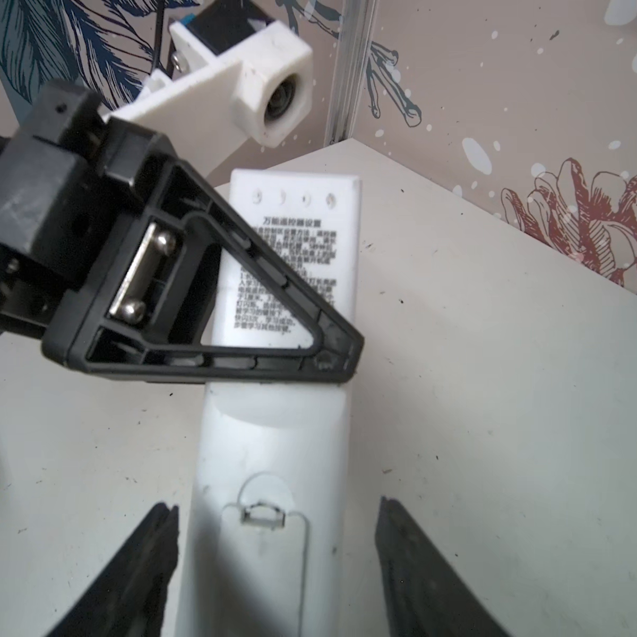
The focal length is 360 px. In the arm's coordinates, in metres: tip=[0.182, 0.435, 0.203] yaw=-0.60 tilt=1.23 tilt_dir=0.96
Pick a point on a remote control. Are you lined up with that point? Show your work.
Remote control: pixel (287, 441)
Going straight down, the gripper lands at: (272, 529)
Gap right in the picture: about 0.005 m
Gap up in the picture: about 0.019 m
Picture right, in the arm's axes = (cos(yaw), sin(yaw)) = (cos(-0.60), sin(-0.60)) = (0.825, -0.565)
Picture up, in the arm's axes = (-sin(yaw), cos(yaw)) = (0.565, 0.825)
Move = gap right * picture right + gap up * picture up = 0.005 * (0.825, -0.565) + 0.019 * (0.565, 0.825) = (0.015, 0.013) m
Target = tip + move = (0.182, 0.435) + (0.015, 0.013) = (0.197, 0.448) m
Distance to move = sqrt(0.015^2 + 0.013^2) = 0.01985 m
Lined up (within 0.02 m)? 0.01985 < 0.02, so yes
